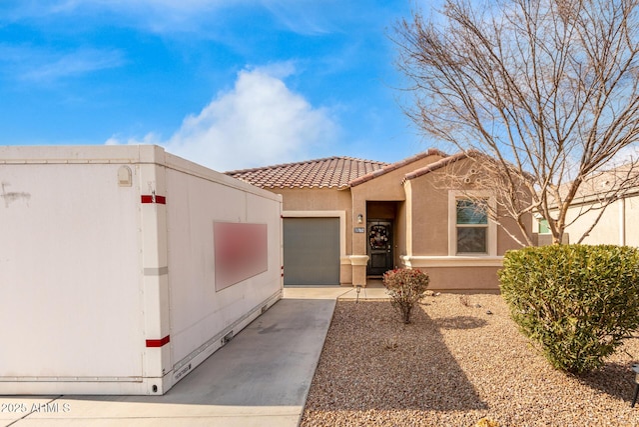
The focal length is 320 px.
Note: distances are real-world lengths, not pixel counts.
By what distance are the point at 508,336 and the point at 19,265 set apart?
24.8ft

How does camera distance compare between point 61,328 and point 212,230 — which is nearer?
point 61,328

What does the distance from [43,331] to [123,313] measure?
0.99 m

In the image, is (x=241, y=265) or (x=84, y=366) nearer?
(x=84, y=366)

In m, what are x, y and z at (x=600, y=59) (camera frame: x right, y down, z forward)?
(4.87, -2.66, 5.63)

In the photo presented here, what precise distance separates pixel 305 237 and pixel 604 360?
8.14m

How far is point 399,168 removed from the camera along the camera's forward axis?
1080 centimetres

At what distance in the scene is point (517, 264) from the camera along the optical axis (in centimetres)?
466

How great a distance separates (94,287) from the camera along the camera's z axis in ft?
12.9

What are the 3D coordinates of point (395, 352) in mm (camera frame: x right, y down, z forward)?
(1247, 2266, 5305)

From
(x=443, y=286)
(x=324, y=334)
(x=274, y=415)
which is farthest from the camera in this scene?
(x=443, y=286)

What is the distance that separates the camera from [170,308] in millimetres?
4062

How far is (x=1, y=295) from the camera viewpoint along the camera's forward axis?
3.90 metres

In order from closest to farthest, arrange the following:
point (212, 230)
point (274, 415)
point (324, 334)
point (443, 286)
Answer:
point (274, 415)
point (212, 230)
point (324, 334)
point (443, 286)

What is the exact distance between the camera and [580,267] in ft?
13.4

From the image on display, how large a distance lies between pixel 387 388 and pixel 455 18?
6.31 meters

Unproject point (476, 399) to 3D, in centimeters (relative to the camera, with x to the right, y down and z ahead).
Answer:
(185, 218, 382)

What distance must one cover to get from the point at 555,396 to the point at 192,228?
16.8 feet

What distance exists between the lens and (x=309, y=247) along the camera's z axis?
37.1 ft

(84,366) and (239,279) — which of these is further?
(239,279)

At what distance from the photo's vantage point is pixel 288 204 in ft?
36.9

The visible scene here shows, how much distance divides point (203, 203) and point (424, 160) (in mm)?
8173

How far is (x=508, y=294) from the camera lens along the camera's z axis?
4.85m
